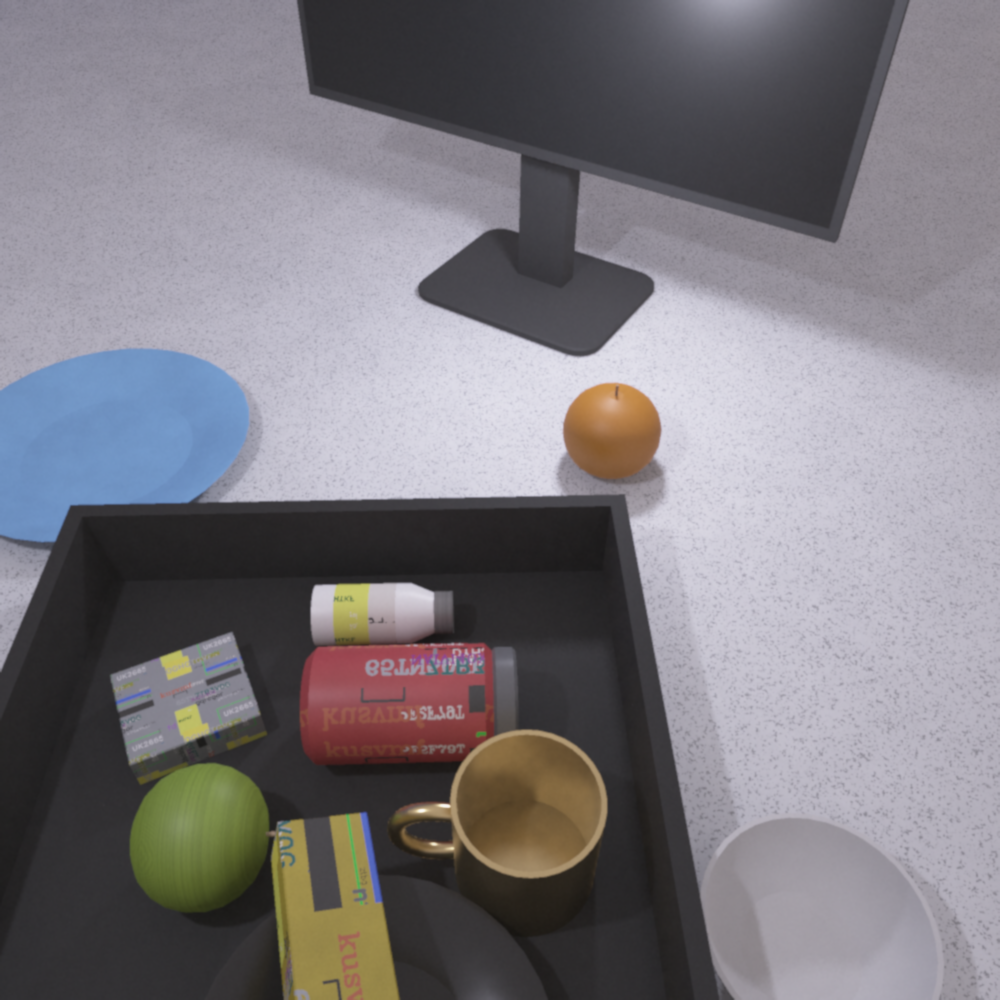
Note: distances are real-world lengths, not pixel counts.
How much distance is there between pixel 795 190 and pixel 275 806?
628 mm

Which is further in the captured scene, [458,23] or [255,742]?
[458,23]

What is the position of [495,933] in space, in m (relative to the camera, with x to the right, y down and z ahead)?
(-0.002, 0.230, 0.480)

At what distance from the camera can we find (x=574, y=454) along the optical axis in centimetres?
75.3

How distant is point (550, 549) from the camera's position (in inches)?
26.97

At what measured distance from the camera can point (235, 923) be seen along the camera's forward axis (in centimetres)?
51.7

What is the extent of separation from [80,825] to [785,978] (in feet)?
1.390

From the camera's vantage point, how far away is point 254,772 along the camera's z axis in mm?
583

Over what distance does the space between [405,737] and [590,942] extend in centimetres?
15.5

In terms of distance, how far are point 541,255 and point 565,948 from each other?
2.246ft

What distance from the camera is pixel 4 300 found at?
3.181 feet

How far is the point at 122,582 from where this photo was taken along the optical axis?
0.693 m

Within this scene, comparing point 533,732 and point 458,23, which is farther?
point 458,23

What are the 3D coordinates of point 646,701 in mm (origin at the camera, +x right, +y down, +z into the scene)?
(87, 120, 539)

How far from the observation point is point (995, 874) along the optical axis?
0.543 meters

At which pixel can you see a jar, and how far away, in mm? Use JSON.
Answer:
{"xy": [406, 702], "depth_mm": 542}

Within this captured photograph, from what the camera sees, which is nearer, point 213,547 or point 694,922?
point 694,922

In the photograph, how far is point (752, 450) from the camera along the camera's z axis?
80.9 cm

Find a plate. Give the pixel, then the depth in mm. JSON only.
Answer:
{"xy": [114, 435], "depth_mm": 811}
